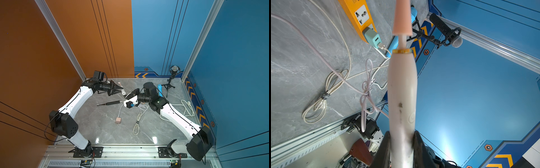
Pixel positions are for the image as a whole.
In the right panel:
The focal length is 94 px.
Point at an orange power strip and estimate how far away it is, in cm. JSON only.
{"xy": [349, 11], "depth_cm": 21.9}
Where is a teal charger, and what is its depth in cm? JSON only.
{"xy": [372, 38], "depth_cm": 25.6}
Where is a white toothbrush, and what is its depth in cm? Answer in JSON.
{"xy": [401, 94], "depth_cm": 6.6}
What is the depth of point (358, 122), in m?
0.553
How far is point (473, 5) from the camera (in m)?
0.451
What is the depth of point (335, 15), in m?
0.222
